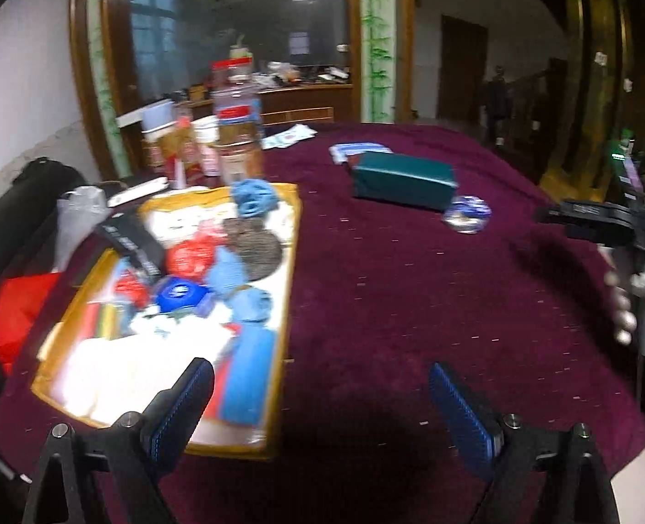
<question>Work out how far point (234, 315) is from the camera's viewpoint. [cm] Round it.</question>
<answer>Its depth is about 22 centimeters.</answer>
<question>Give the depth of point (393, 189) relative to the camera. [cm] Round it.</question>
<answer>Somewhere near 37 centimeters.</answer>
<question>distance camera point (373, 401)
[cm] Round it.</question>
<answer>I'd say 18 centimeters.</answer>
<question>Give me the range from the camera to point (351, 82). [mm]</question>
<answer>Around 1120 millimeters.</answer>
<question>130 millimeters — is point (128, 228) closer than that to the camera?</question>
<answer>No</answer>
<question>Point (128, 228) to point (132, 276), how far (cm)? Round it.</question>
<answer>Just about 6 centimeters.</answer>
